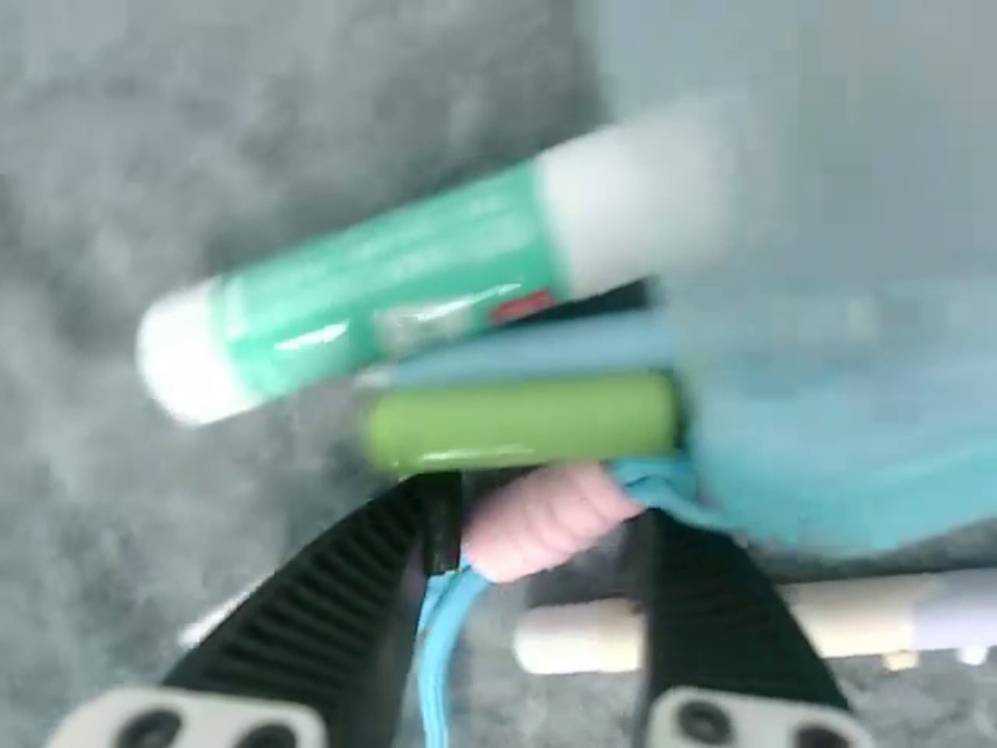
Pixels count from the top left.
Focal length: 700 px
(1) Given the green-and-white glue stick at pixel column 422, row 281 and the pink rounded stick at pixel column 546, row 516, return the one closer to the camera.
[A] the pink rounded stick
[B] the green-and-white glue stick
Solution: B
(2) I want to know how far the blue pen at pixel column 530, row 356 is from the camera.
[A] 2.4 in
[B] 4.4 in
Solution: B
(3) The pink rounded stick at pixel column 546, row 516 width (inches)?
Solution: 0.6 in.
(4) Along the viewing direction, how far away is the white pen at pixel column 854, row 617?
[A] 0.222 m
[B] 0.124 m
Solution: B
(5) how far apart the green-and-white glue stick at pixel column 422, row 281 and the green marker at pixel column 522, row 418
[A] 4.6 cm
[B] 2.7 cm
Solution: B
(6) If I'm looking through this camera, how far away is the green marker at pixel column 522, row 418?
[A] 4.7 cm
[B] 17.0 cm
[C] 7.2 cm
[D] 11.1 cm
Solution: D
